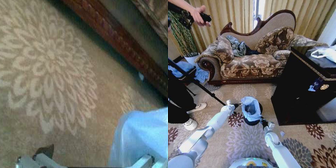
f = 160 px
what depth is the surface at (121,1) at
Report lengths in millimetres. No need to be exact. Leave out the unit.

650

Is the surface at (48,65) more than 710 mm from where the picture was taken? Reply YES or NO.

NO

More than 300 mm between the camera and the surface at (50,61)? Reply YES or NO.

YES

